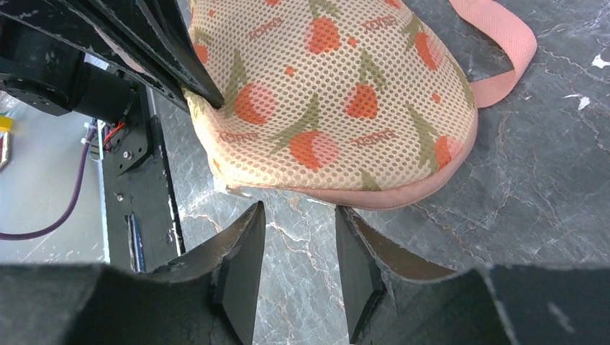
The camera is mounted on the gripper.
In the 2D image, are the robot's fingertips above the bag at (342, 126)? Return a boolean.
False.
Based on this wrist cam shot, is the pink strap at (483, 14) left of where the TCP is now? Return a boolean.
False
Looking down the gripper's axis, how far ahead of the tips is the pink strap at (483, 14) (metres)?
About 0.137 m.
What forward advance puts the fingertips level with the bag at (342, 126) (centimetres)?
About 3.4 cm.
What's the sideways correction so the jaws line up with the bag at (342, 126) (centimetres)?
2.1 cm right.
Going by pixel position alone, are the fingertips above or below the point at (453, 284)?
Above.
